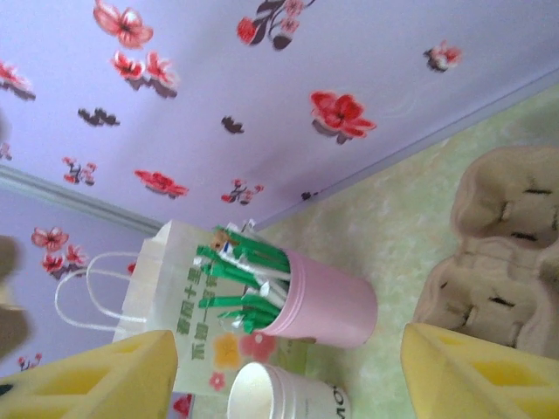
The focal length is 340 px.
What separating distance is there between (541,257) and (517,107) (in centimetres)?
24.0

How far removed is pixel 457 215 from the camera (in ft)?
1.093

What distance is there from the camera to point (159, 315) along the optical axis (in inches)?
16.16

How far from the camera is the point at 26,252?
0.727 metres

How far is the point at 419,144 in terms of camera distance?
530mm

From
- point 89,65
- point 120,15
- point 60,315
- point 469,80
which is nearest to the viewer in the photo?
point 120,15

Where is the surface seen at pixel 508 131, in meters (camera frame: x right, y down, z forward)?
(0.280, -0.097, 0.415)

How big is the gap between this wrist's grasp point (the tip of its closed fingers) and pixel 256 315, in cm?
27.7

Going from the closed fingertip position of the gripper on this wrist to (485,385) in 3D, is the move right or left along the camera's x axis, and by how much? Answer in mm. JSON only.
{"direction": "right", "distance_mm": 35}

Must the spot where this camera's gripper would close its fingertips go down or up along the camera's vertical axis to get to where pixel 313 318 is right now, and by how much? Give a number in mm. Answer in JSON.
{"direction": "down", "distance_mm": 93}

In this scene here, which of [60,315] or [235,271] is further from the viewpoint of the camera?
[60,315]

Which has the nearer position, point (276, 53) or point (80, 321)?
point (276, 53)

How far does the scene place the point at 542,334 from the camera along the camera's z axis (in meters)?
0.246

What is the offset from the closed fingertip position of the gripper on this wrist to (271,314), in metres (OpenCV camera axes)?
(-0.014, 0.081, 0.290)

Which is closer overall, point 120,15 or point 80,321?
point 120,15

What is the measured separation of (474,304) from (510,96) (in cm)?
28.9

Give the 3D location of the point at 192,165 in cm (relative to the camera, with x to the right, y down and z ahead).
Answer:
(-17.6, -8.8, 67.0)

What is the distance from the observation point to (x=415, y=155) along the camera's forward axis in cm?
51.8

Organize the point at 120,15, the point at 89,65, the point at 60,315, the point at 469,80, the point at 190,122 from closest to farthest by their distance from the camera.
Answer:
the point at 120,15, the point at 469,80, the point at 89,65, the point at 190,122, the point at 60,315

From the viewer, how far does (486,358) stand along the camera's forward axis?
7.1 centimetres

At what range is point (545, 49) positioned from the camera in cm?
39.5

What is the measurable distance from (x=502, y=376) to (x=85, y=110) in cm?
65.3

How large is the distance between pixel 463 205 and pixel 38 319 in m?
0.815

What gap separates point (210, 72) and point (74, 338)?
0.643 meters

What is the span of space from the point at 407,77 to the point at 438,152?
0.117 metres

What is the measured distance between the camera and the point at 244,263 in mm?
345

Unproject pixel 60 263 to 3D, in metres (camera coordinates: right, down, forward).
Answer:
(-0.500, 0.120, 0.762)
